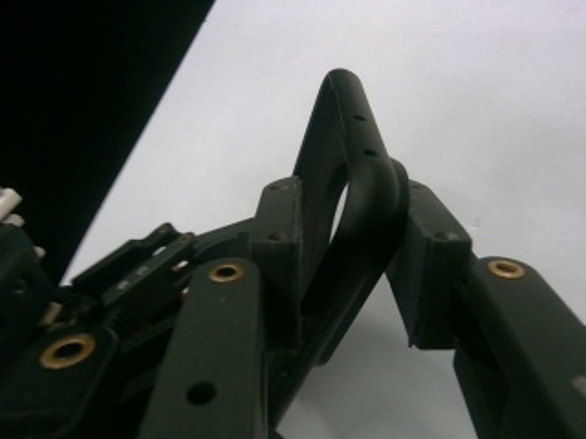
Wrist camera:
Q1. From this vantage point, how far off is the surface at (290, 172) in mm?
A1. 288 mm

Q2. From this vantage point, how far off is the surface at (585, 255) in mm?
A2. 154 mm

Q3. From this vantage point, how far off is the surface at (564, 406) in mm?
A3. 43 mm

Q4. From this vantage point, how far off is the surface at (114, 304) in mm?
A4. 174 mm

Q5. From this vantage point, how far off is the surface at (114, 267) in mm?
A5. 190 mm

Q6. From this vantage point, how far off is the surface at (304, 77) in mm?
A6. 316 mm

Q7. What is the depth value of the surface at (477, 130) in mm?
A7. 204 mm

